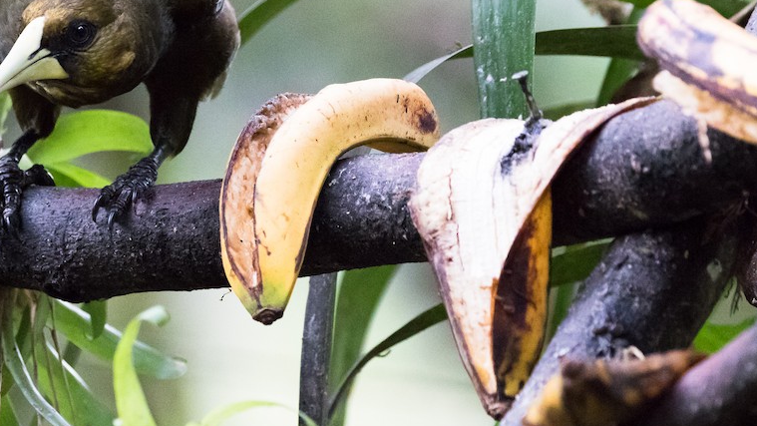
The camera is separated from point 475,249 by 22.9 inches.
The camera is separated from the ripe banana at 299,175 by 25.8 inches.
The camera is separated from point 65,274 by 29.8 inches.
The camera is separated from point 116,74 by 34.6 inches.
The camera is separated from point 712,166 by 22.0 inches.
